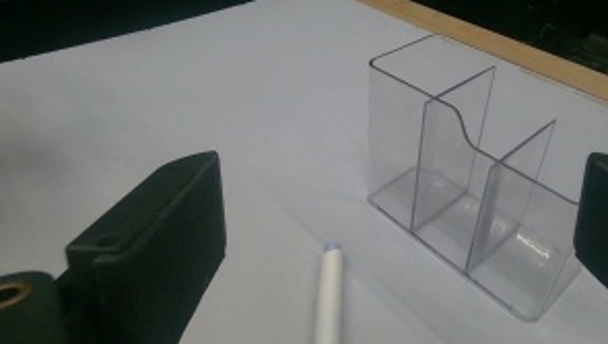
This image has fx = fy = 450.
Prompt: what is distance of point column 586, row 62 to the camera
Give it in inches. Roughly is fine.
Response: 68 in.

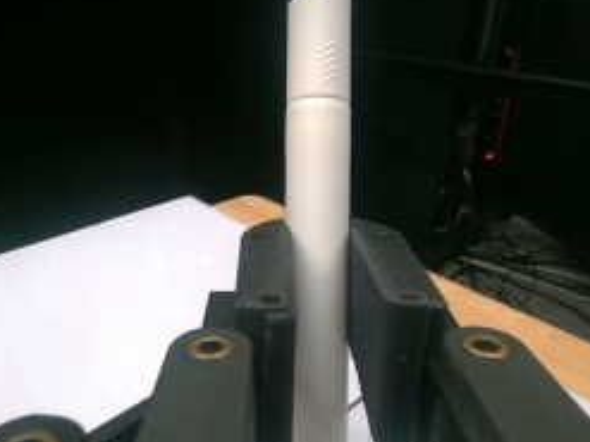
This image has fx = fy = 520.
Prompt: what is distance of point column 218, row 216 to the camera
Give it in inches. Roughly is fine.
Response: 24 in.

